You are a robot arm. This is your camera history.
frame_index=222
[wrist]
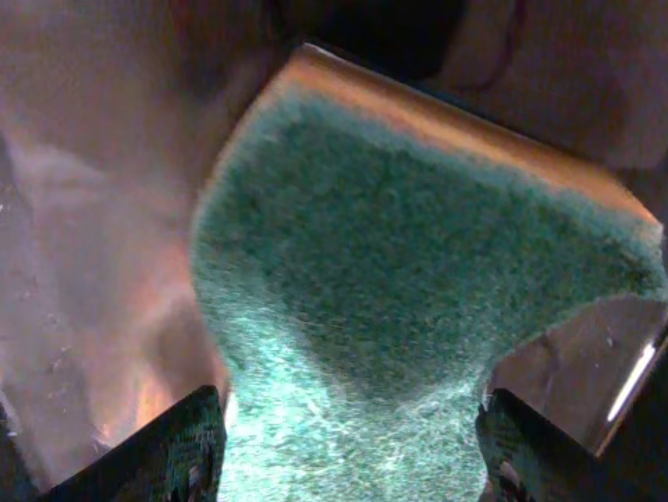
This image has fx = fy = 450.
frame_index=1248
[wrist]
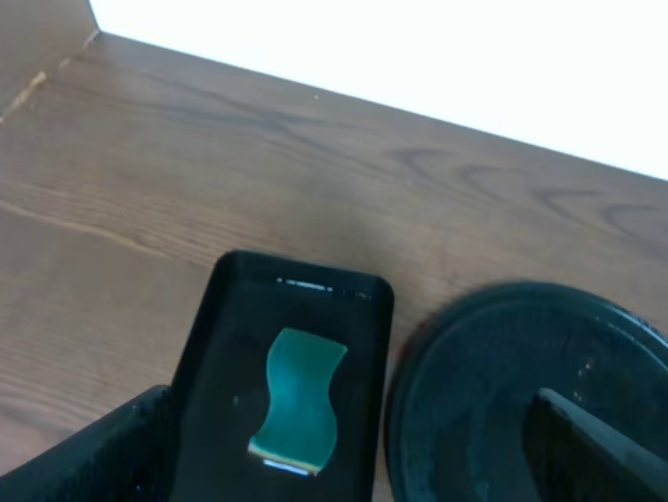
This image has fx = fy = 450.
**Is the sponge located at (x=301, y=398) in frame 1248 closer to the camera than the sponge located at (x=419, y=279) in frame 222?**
No

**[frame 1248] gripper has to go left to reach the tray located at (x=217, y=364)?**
Yes

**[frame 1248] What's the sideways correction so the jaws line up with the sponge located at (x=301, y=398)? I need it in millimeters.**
left 48

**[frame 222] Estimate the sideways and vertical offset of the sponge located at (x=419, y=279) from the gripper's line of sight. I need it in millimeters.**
right 11, up 37

